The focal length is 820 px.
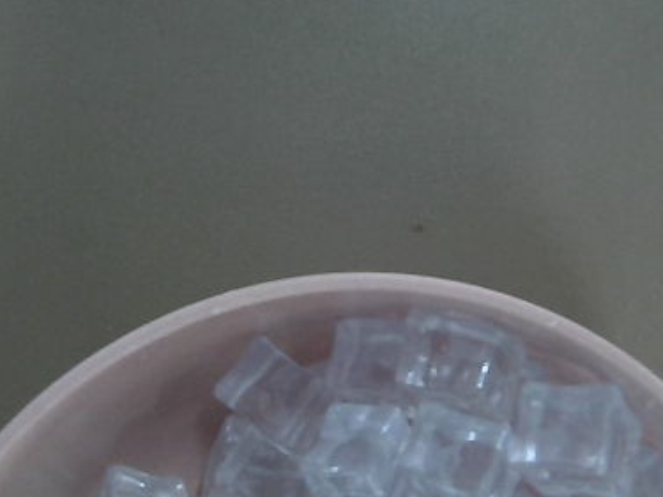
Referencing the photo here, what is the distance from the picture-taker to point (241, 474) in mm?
216

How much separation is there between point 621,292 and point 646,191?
0.117 ft

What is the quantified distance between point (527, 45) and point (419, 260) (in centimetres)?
8.2

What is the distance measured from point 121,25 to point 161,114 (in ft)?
0.103

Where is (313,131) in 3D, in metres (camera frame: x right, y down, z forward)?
(-0.006, -0.039, 0.271)

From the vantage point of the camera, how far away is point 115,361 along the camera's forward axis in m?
0.188

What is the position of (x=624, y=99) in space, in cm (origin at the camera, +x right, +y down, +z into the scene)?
(10.0, -5.1, 27.7)

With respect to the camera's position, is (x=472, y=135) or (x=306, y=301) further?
(x=472, y=135)

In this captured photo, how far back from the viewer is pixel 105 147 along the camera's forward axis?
267 millimetres

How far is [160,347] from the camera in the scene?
0.631 ft

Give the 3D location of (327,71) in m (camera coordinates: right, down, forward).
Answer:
(-0.001, -0.059, 0.271)

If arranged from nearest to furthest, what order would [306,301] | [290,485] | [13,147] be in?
[306,301], [290,485], [13,147]

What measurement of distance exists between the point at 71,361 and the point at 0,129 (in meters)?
0.077

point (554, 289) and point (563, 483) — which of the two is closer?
point (563, 483)

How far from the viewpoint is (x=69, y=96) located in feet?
0.873

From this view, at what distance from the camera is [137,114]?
0.267 meters

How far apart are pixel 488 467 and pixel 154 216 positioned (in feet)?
0.437

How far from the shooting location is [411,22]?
0.897 ft

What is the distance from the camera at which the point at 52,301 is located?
26.4cm

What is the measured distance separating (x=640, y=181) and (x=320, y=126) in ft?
0.363

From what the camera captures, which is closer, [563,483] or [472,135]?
[563,483]

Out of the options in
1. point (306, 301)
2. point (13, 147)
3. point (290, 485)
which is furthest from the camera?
point (13, 147)

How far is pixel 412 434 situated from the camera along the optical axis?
204 millimetres
